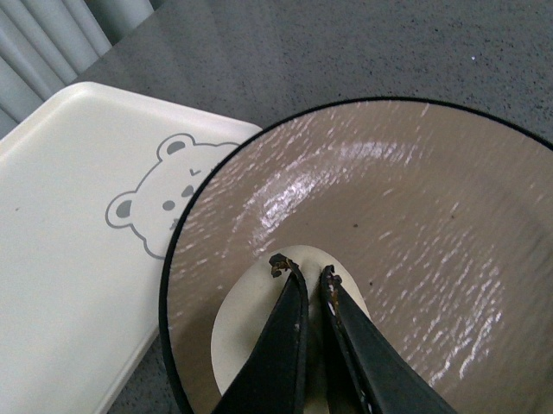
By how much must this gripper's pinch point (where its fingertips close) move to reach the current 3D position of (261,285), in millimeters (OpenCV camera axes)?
(-13, 1, 2)

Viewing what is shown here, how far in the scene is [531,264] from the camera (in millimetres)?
160

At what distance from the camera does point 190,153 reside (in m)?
0.291

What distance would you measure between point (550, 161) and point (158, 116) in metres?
0.304

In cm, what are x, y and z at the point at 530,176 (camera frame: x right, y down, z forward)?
(13.0, -1.8, 17.3)

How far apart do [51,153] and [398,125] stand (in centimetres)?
31.7

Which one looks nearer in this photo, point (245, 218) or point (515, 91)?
point (245, 218)

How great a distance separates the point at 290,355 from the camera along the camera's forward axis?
2.63 inches

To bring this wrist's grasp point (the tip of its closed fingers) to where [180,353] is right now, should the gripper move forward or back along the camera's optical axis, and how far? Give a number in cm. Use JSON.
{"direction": "forward", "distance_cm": 4.8}

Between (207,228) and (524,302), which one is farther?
(207,228)

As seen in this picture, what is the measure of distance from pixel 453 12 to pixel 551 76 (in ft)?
0.406

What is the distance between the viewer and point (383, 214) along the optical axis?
197mm

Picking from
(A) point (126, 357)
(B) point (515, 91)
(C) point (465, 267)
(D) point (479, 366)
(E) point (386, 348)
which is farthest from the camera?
(B) point (515, 91)

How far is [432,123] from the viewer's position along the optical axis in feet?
0.661

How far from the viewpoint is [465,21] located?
0.322m

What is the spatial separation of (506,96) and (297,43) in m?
0.203

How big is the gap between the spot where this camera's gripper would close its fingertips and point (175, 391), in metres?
0.079

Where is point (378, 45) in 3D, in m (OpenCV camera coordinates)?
(0.098, -0.159, 0.327)

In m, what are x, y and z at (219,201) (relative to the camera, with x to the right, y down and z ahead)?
(-0.033, -0.006, 0.200)

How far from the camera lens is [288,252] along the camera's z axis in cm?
10.5

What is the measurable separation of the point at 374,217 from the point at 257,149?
8.1cm

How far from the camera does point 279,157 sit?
214 millimetres

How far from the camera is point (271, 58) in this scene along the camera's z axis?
13.91 inches

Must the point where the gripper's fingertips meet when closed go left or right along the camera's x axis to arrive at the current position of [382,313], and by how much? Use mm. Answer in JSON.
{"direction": "right", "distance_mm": 42}

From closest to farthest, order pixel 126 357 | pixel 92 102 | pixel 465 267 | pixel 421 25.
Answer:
pixel 465 267
pixel 126 357
pixel 421 25
pixel 92 102

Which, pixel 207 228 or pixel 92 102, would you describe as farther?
pixel 92 102

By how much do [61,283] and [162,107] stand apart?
18.1cm
